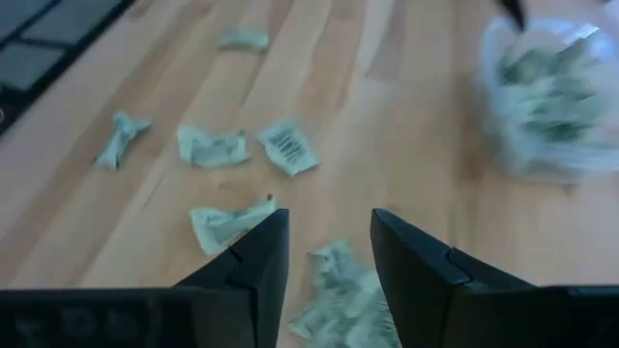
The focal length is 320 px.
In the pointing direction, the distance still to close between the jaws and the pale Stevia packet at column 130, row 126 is 6 in.
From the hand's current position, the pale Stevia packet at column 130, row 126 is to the left.
